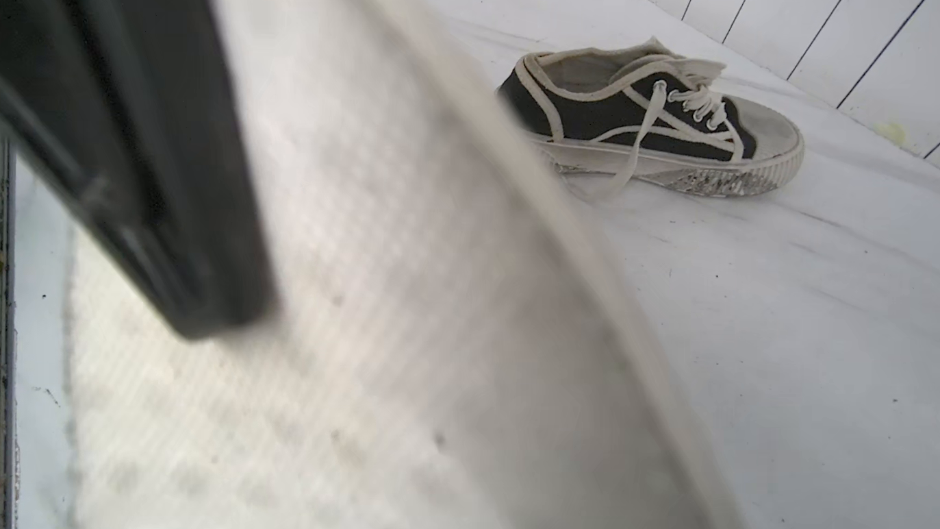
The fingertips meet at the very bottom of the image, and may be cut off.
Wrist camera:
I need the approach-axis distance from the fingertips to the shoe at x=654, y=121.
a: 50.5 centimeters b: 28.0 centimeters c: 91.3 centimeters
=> b
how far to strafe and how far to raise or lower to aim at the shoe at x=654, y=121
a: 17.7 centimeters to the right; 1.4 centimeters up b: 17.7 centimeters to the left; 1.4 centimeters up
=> a
